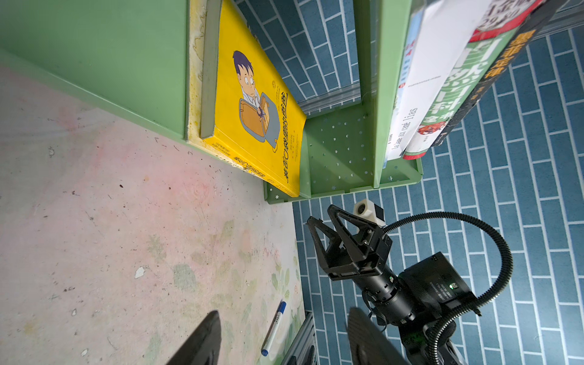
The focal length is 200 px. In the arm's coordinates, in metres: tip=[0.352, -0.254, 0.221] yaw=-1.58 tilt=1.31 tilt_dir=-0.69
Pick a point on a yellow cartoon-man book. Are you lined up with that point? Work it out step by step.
Yellow cartoon-man book: at (259, 104)
Going straight down, the gripper lands at: (45, 308)
Error right in the image ~ 0.071 m
Error up in the image ~ 0.213 m
Image right, in the arm's axes = (cos(yaw), sin(yaw)) = (cos(-1.58), sin(-1.58)) = (-0.009, -1.000)
Image up, in the arm's axes = (-sin(yaw), cos(yaw)) = (1.000, -0.009)
Move = error right * image right + error up * image up = 0.071 * (-0.009, -1.000) + 0.213 * (1.000, -0.009) = (0.212, -0.073) m
Target = tip + move = (0.352, -0.254) + (0.212, -0.073) = (0.564, -0.327) m
Length of the move = sqrt(0.212**2 + (-0.073)**2) = 0.224 m
Lined up (within 0.02 m)? 0.224 >= 0.02, so no
